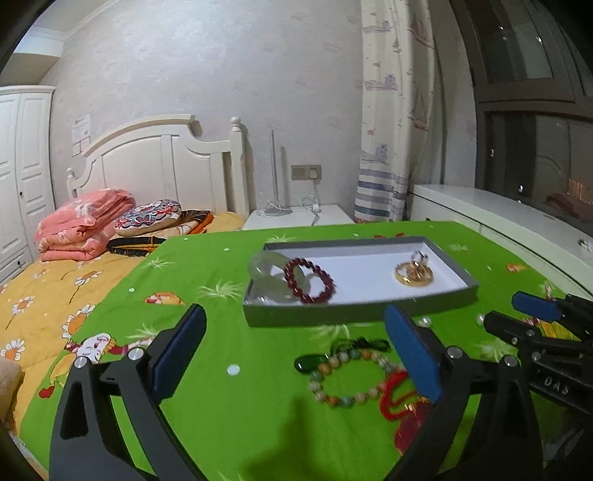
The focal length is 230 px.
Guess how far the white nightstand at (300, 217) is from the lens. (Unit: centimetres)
114cm
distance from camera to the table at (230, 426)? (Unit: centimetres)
13cm
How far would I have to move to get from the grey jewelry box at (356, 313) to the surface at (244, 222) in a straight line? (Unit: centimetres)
103cm
